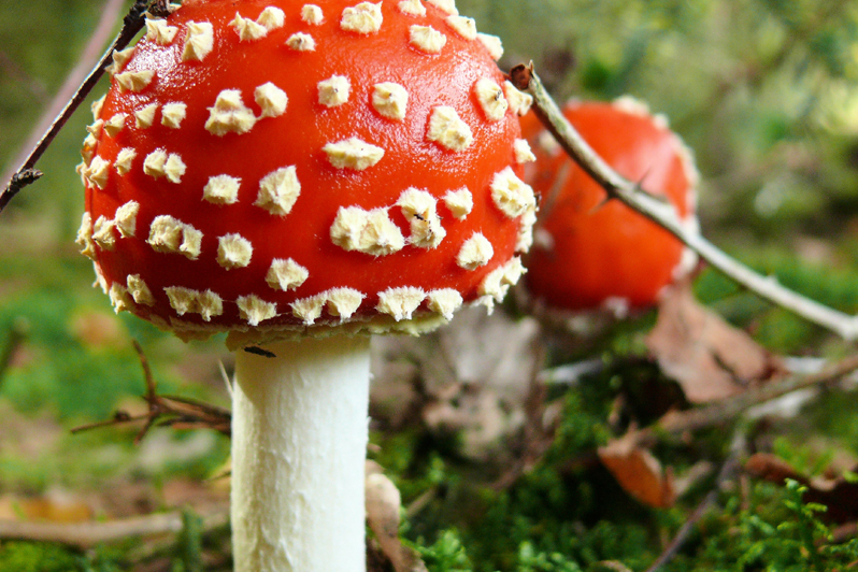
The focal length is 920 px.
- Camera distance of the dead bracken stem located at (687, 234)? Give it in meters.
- From the lens, the dead bracken stem located at (687, 234) is about 0.179 m away.
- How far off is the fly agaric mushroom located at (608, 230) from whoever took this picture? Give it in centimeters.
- In camera coordinates, the fly agaric mushroom located at (608, 230) has a depth of 22.9 cm.
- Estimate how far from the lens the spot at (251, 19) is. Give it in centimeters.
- The distance between the lens and the spot at (251, 19) is 12.7 cm.
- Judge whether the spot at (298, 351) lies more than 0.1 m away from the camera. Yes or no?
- yes
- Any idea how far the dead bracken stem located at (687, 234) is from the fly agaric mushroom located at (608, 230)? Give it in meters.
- The dead bracken stem located at (687, 234) and the fly agaric mushroom located at (608, 230) are 0.051 m apart.
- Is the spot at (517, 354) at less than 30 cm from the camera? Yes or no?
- yes
